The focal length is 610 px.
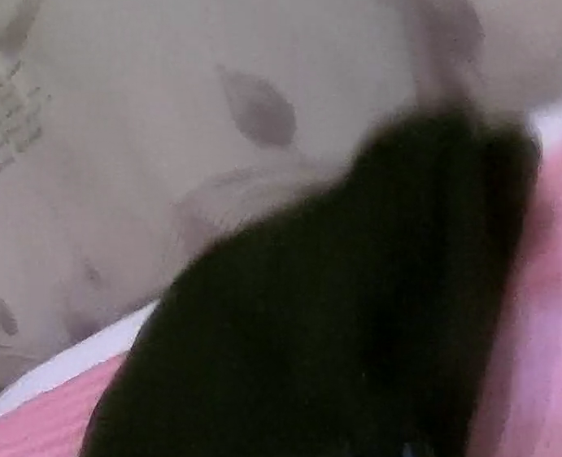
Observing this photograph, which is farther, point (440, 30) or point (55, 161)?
point (55, 161)

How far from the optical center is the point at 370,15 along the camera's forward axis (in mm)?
430

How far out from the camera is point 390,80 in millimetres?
451

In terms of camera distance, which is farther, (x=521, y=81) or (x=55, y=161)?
(x=55, y=161)

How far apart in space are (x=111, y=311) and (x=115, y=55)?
0.30m

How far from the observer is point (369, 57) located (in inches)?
17.64

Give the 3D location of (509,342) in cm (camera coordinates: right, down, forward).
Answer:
(8.8, 4.4, 21.8)

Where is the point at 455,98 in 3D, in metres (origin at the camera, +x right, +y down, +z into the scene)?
(0.129, -0.100, 0.435)

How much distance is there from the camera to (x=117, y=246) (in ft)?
2.01

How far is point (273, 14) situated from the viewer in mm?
455

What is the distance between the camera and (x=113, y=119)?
55.2cm

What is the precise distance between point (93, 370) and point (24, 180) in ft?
0.67

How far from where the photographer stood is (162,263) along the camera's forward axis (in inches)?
24.18

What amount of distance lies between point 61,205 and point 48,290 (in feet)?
0.53

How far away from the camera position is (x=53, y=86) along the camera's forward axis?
1.813 feet

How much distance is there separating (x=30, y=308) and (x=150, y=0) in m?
0.44

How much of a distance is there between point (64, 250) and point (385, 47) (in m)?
0.42

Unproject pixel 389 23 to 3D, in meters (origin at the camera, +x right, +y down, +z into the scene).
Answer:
(0.076, -0.155, 0.428)

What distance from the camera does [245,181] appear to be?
0.54 meters

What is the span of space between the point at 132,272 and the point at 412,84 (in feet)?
1.14
